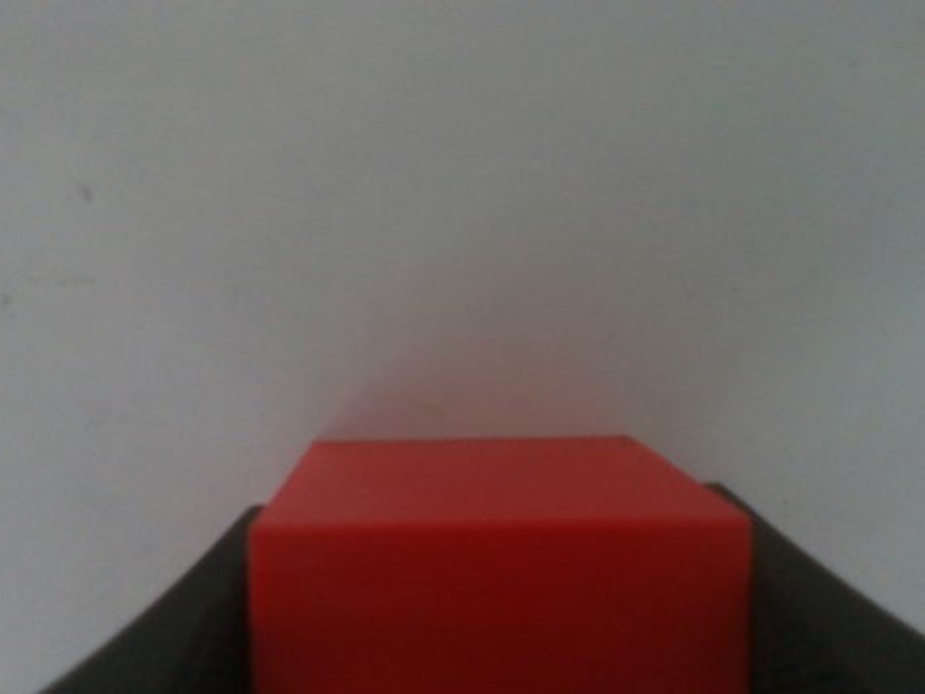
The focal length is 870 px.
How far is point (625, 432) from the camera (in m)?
0.15
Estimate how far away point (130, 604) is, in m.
0.14
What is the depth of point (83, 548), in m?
0.14
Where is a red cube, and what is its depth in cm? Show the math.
Position in the image: (519, 565)
Edges: (249, 565), (750, 565)
Span in the image = 750 - 249 = 501 px
Actual span ≈ 5.5 cm
Depth = focal length * actual span / span in the image = 870 * 5.5 / 501 = 9.6 cm
